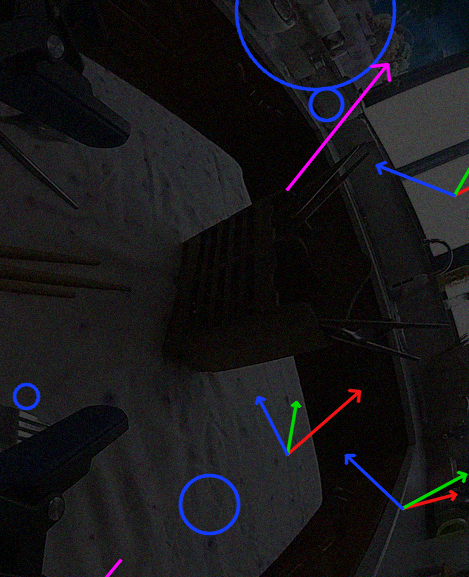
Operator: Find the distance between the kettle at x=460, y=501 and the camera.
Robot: Roughly 827 mm
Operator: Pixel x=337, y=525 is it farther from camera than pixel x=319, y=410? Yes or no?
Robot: No
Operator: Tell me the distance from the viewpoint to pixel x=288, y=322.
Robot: Roughly 235 mm
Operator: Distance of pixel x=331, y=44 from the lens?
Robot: Roughly 1375 mm
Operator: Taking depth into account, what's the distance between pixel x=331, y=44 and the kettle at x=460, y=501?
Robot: Roughly 2122 mm
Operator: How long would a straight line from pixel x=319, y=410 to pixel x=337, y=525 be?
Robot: Roughly 613 mm
